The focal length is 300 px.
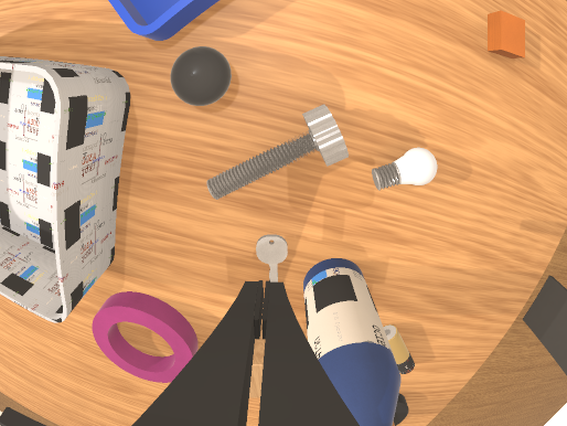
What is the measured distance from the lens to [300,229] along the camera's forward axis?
0.241 m

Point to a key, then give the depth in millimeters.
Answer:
(271,253), 245 millimeters

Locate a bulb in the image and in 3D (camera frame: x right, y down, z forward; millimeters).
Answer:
(407,170), at (86, -29, 198)

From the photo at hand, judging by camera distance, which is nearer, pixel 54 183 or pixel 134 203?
pixel 54 183

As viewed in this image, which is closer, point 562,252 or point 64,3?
point 64,3

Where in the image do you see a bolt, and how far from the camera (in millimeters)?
(286, 153), 193 millimeters

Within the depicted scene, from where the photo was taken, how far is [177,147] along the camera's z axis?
8.49 inches

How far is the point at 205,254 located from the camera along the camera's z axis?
0.821ft

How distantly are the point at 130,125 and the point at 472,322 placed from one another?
15.53 inches

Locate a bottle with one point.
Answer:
(354, 349)

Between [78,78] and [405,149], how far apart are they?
0.229m

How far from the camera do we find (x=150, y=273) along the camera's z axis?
0.259m

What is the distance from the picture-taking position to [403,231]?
242mm

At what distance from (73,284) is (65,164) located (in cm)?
9.2

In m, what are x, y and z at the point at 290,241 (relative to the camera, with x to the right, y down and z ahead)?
(0.006, 0.023, 0.245)

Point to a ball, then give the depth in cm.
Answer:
[201,76], 16.1 cm

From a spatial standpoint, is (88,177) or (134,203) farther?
(134,203)

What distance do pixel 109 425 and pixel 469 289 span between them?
23.81 inches

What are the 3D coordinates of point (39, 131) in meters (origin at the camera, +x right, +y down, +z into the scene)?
(-0.218, -0.071, 0.203)

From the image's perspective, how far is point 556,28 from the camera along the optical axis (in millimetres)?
164

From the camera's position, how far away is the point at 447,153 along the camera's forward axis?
21.6 centimetres

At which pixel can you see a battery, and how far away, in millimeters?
(399,350), 270 millimeters

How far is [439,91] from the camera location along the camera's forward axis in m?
0.198
